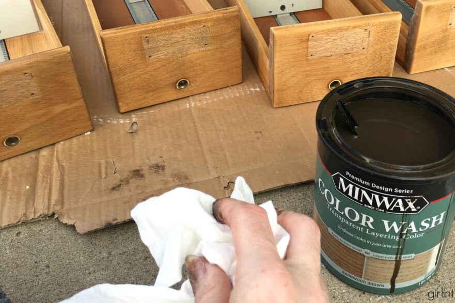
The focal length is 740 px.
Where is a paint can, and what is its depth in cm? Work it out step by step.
Position in the image: (389, 180)
Edges: (374, 291), (403, 79)
Span in pixels = √((403 - 374)² + (291 - 79)²) = 214 px
Actual span ≈ 16.5 cm
Depth = focal length · actual span / span in pixels = 740 · 16.5 / 214 = 57.1 cm
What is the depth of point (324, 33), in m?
0.747
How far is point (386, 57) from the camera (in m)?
0.791
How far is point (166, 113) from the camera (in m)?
0.788
